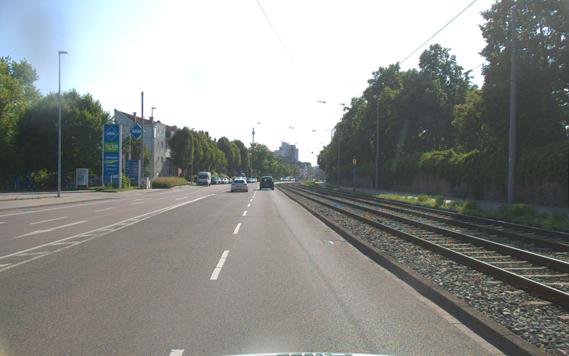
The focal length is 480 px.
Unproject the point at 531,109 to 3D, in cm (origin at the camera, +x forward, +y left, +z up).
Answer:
(2748, -1392, 357)

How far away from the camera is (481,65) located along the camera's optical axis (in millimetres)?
32766

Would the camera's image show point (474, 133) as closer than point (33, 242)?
No

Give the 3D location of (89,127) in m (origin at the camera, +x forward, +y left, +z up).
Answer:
(55.51, 23.17, 5.25)

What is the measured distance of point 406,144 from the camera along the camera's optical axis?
63.2 m

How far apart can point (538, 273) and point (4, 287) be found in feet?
27.5

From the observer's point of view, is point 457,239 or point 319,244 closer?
point 319,244

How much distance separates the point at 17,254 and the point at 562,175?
23.1m

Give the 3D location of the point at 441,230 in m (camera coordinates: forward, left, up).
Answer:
(14.45, -4.59, -1.59)

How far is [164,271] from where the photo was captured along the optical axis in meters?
7.81

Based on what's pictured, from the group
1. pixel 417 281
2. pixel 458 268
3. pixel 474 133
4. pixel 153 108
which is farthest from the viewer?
pixel 153 108

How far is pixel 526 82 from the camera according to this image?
29081mm

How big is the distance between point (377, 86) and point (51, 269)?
6445 cm

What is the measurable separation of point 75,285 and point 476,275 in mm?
6134

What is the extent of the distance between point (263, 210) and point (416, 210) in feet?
26.7

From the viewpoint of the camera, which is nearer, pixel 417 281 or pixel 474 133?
pixel 417 281

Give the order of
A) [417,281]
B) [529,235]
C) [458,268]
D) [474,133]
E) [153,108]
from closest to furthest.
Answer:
[417,281] → [458,268] → [529,235] → [474,133] → [153,108]

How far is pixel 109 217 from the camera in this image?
59.1 feet

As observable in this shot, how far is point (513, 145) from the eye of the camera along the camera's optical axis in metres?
26.9

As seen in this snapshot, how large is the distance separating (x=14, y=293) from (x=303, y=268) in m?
4.33

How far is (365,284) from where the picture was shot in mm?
7109

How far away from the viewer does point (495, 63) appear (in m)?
32.1

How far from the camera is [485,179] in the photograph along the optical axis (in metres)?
31.1
